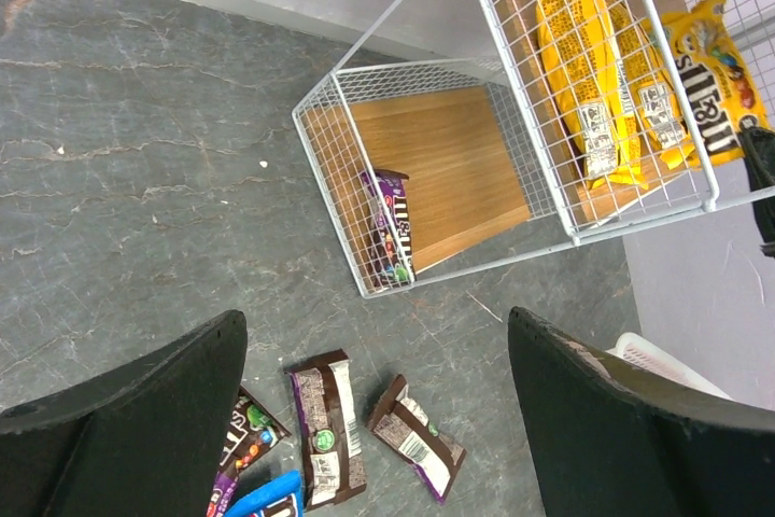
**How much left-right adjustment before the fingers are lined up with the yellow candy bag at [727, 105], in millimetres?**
right: 260

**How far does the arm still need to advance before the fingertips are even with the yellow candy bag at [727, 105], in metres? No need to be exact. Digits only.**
0.22

